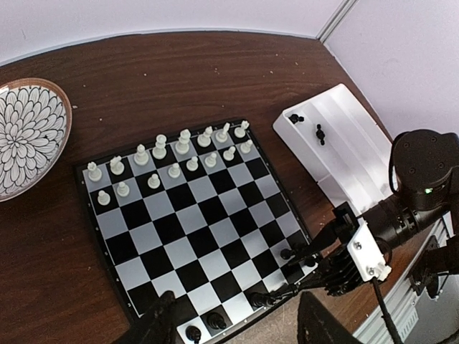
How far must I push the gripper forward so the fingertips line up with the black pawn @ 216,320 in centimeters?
9.7 cm
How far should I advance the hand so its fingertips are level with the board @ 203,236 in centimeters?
17.6 cm
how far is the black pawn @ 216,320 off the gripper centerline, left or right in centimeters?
left by 2.5 cm
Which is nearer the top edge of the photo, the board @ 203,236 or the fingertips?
the board @ 203,236
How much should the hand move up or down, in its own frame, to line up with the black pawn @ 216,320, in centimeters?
down by 16.9 cm
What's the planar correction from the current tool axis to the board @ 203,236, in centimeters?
left by 4.4 cm, then down by 10.1 cm
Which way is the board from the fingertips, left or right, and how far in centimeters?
left by 4.4 cm
